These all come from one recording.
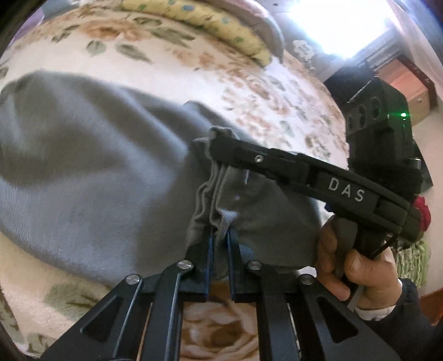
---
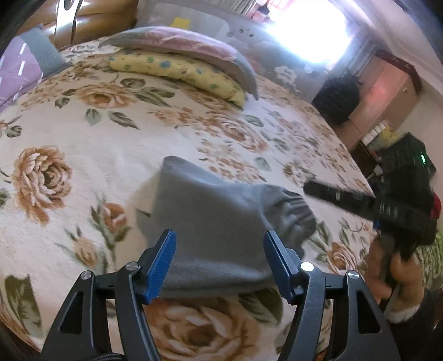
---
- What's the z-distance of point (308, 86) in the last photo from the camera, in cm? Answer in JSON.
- {"value_cm": 136.7}
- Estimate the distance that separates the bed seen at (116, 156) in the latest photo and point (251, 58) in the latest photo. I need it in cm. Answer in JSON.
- {"value_cm": 158.8}
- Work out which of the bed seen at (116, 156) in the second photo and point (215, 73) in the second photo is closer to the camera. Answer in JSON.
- {"value": "bed seen at (116, 156) in the second photo"}
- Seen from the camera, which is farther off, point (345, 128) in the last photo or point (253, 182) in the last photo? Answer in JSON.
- {"value": "point (345, 128) in the last photo"}
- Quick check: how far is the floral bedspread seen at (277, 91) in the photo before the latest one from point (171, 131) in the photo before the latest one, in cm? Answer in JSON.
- {"value_cm": 37.0}
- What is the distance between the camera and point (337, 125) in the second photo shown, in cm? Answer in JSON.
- {"value_cm": 194.4}
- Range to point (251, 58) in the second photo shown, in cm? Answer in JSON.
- {"value_cm": 123.7}
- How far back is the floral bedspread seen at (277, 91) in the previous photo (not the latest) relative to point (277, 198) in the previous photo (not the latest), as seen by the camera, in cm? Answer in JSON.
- {"value_cm": 25.7}
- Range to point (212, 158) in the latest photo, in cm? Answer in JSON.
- {"value_cm": 32.8}
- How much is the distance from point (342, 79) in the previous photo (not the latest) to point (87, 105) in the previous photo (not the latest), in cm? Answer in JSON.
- {"value_cm": 247.9}
